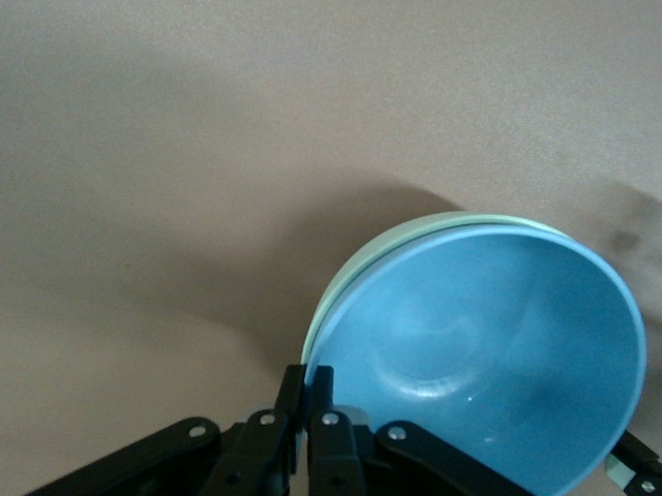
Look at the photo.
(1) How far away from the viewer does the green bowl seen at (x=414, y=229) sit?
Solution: 15.2 centimeters
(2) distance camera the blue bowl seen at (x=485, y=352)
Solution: 19.3 centimeters
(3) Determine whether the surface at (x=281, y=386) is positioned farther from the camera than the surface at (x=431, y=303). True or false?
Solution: false
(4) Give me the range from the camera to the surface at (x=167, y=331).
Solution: 21.7 centimeters
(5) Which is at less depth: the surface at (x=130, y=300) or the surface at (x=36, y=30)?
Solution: the surface at (x=36, y=30)
